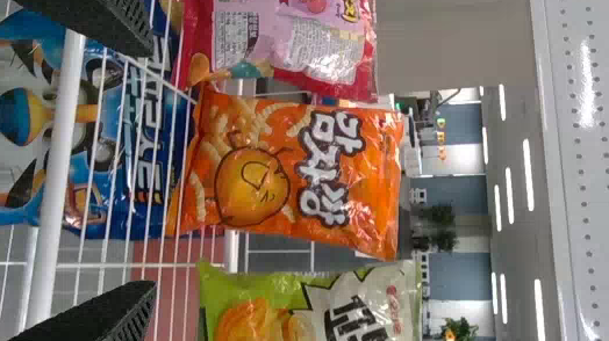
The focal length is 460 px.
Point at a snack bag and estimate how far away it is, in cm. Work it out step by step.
Location: (308, 172)
Endpoints: (187, 160), (399, 185)
Apparent size = √((399 - 187)² + (185 - 160)²) = 213 px
True size ≈ 21.1 cm
Depth = focal length × true size / apparent size = 460 × 21.1 / 213 = 45.6 cm
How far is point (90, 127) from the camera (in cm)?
43.5
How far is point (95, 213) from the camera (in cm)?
43.7
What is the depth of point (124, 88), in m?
0.45
